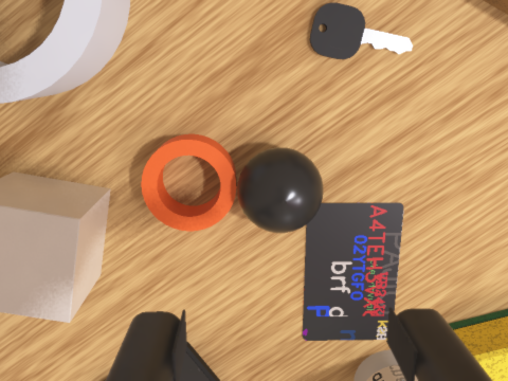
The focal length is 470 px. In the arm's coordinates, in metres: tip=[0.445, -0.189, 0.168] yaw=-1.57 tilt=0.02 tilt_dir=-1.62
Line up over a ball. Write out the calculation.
Ball: pixel (279, 189)
Going straight down, the gripper lands at: (264, 209)
Gap right in the picture ~ 0.006 m
Gap up in the picture ~ 0.010 m
Picture right, in the arm's axes = (cos(yaw), sin(yaw)) = (cos(-1.57), sin(-1.57)) = (0.001, -1.000)
Picture up, in the arm's axes = (-sin(yaw), cos(yaw)) = (1.000, 0.001)
Move = gap right * picture right + gap up * picture up = 0.006 * (0.001, -1.000) + 0.010 * (1.000, 0.001) = (0.010, -0.006) m
New position = tip + move = (0.445, -0.189) + (0.010, -0.006) = (0.455, -0.195) m
Length of the move = sqrt(0.010**2 + (-0.006)**2) = 0.012 m
Already lined up (within 0.02 m)? 0.012 < 0.02, so yes
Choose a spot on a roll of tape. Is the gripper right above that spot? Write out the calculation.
Roll of tape: pixel (176, 209)
Going straight down, the gripper lands at: (264, 209)
Gap right in the picture ~ -0.045 m
Gap up in the picture ~ -0.008 m
Picture right, in the arm's axes = (cos(yaw), sin(yaw)) = (cos(-1.57), sin(-1.57)) = (0.001, -1.000)
Picture up, in the arm's axes = (-sin(yaw), cos(yaw)) = (1.000, 0.001)
Move = gap right * picture right + gap up * picture up = -0.045 * (0.001, -1.000) + (-0.008) * (1.000, 0.001) = (-0.008, 0.045) m
New position = tip + move = (0.445, -0.189) + (-0.008, 0.045) = (0.437, -0.144) m
Length of the move = sqrt((-0.008)**2 + 0.045**2) = 0.046 m
Lined up (within 0.02 m)? 0.046 >= 0.02, so no
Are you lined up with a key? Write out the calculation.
Key: pixel (348, 33)
Going straight down, the gripper lands at: (264, 209)
Gap right in the picture ~ 0.043 m
Gap up in the picture ~ 0.080 m
Picture right, in the arm's axes = (cos(yaw), sin(yaw)) = (cos(-1.57), sin(-1.57)) = (0.001, -1.000)
Picture up, in the arm's axes = (-sin(yaw), cos(yaw)) = (1.000, 0.001)
Move = gap right * picture right + gap up * picture up = 0.043 * (0.001, -1.000) + 0.080 * (1.000, 0.001) = (0.080, -0.043) m
New position = tip + move = (0.445, -0.189) + (0.080, -0.043) = (0.525, -0.232) m
Length of the move = sqrt(0.080**2 + (-0.043)**2) = 0.091 m
Lined up (within 0.02 m)? 0.091 >= 0.02, so no
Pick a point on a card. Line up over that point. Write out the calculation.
Card: pixel (351, 270)
Going straight down, the gripper lands at: (264, 209)
Gap right in the picture ~ 0.052 m
Gap up in the picture ~ -0.050 m
Picture right, in the arm's axes = (cos(yaw), sin(yaw)) = (cos(-1.57), sin(-1.57)) = (0.001, -1.000)
Picture up, in the arm's axes = (-sin(yaw), cos(yaw)) = (1.000, 0.001)
Move = gap right * picture right + gap up * picture up = 0.052 * (0.001, -1.000) + (-0.050) * (1.000, 0.001) = (-0.050, -0.052) m
New position = tip + move = (0.445, -0.189) + (-0.050, -0.052) = (0.395, -0.241) m
Length of the move = sqrt((-0.050)**2 + (-0.052)**2) = 0.072 m
Already lined up (within 0.02 m)? 0.072 >= 0.02, so no
